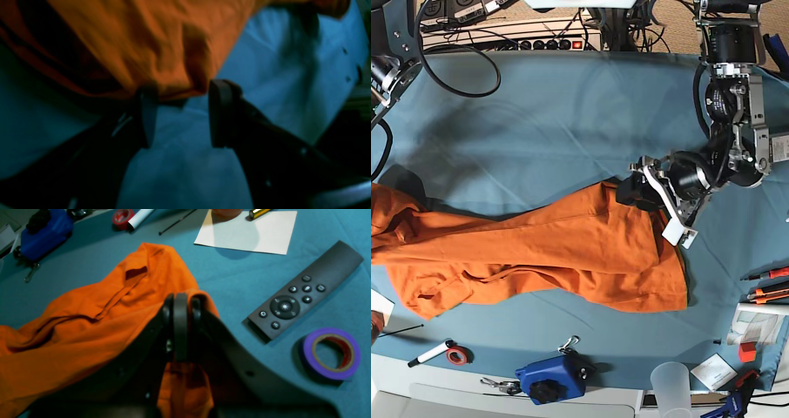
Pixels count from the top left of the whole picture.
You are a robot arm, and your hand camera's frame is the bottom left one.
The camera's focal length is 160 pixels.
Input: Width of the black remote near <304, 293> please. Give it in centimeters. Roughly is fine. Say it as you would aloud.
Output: Four centimetres.
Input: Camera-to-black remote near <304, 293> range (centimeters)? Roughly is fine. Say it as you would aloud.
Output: Nineteen centimetres.
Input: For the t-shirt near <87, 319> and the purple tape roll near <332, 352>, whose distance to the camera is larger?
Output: The t-shirt.
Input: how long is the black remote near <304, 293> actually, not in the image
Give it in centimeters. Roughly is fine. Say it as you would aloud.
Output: Fifteen centimetres.
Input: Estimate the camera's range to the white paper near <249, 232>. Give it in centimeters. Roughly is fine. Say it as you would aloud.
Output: Twenty-five centimetres.
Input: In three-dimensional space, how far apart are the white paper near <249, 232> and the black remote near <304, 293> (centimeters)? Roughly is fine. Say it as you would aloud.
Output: Thirteen centimetres.
